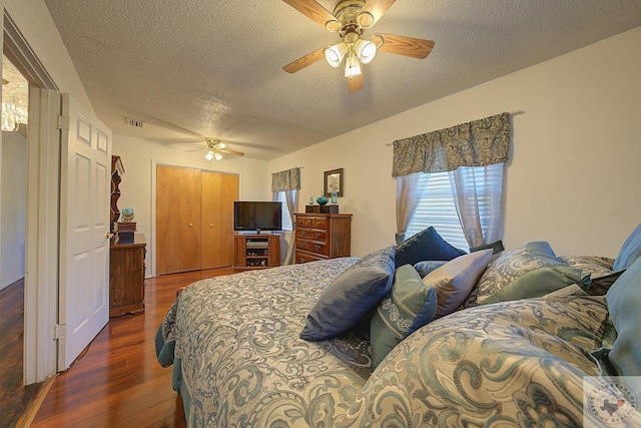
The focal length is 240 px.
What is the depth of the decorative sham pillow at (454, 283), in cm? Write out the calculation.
Edge pixels: (423, 283), (493, 251)
Physical size ≈ 28.3 cm
Apparent size = √((493 - 423)² + (283 - 251)²) = 77 px
Depth = focal length · physical size / apparent size = 240 · 28.3 / 77 = 88.2 cm
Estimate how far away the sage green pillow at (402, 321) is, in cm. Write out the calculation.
Edge pixels: (422, 278), (374, 370)
Physical size ≈ 31.8 cm
Apparent size = √((422 - 374)² + (370 - 278)²) = 104 px
Depth = focal length · physical size / apparent size = 240 · 31.8 / 104 = 73.4 cm
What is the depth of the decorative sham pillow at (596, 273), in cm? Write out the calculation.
Edge pixels: (560, 256), (623, 271)
Physical size ≈ 27.7 cm
Apparent size = √((623 - 560)² + (271 - 256)²) = 65 px
Depth = focal length · physical size / apparent size = 240 · 27.7 / 65 = 102.3 cm
